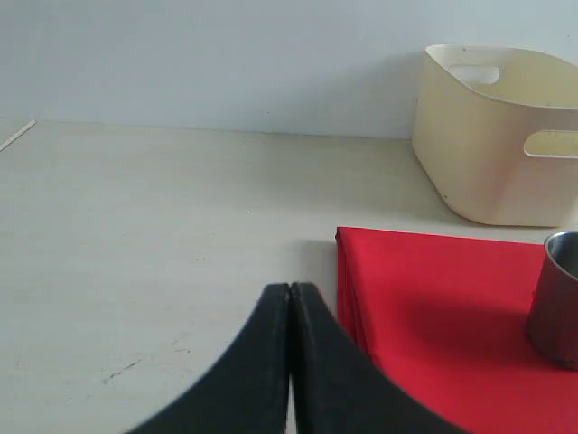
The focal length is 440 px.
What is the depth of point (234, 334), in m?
0.347
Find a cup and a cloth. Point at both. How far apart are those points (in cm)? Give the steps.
Cup: pixel (553, 318), depth ≈ 30.6 cm
Cloth: pixel (434, 306), depth ≈ 35.1 cm
Gap across the image ≈ 6.5 cm
Depth gap = 35.1 − 30.6 = 4.5 cm
Distance = √(gap across the image² + depth gap²) = √(6.5² + 4.5²) = 7.9 cm
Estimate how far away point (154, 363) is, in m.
0.322
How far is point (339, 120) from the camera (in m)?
0.672
